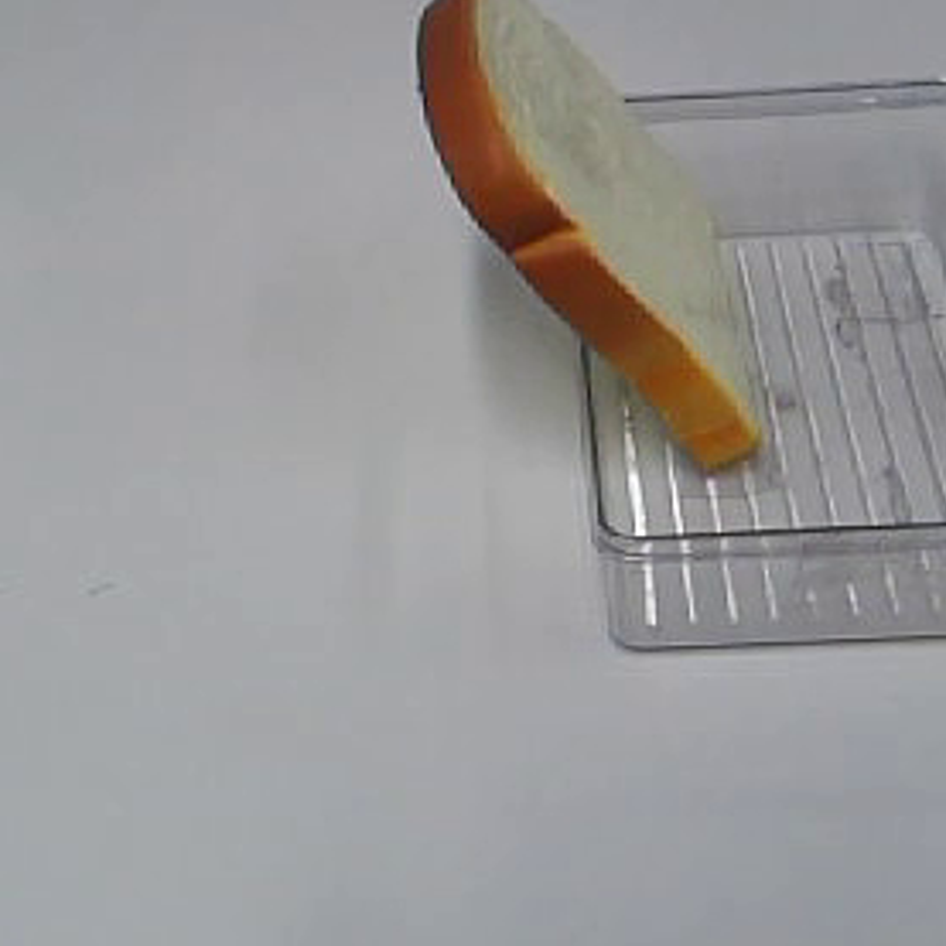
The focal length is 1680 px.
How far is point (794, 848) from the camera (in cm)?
41.3
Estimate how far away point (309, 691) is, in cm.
44.9
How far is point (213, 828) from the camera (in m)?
0.422
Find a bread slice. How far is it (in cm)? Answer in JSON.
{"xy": [541, 141], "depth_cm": 43.7}
